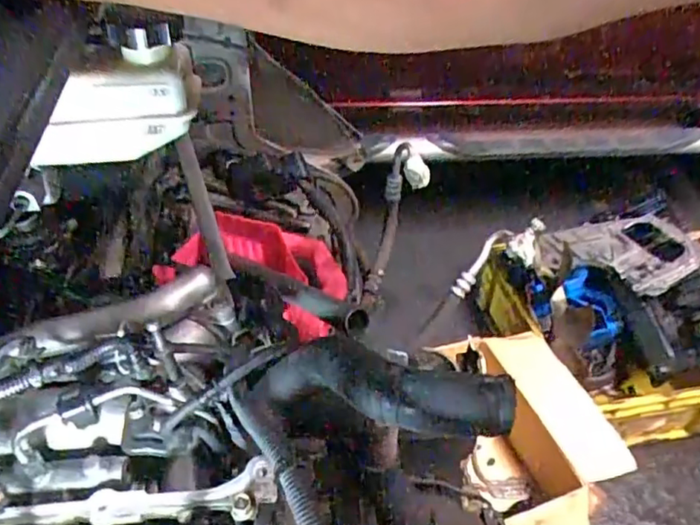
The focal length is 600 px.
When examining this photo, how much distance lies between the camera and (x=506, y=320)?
1.697m

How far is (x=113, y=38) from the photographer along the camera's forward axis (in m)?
0.415

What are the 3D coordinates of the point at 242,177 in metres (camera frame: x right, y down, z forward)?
(-0.181, -0.143, 0.993)

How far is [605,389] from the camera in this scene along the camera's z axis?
5.397ft

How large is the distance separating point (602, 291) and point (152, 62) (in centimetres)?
143.3

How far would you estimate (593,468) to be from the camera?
1.280m

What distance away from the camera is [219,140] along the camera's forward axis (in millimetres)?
990

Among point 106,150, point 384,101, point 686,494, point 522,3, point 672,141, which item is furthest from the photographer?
point 672,141

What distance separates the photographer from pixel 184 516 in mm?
415

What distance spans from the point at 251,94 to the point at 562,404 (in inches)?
37.93

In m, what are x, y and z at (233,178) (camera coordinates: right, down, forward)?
(-0.195, -0.142, 0.988)

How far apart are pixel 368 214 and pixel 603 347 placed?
91.6 cm

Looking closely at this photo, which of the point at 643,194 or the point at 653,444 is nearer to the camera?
the point at 653,444

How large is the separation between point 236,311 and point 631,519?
4.137ft

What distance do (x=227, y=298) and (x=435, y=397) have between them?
21.5 centimetres

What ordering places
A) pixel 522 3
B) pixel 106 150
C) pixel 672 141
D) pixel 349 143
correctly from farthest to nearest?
pixel 672 141
pixel 349 143
pixel 522 3
pixel 106 150

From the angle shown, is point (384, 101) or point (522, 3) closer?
point (522, 3)

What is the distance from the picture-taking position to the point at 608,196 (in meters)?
2.252

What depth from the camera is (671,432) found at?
5.091 ft

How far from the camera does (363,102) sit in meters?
1.789

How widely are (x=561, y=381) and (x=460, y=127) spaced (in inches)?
36.24

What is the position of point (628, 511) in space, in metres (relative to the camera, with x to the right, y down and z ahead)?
(0.637, 0.571, 1.417)

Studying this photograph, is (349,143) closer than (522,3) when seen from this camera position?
No
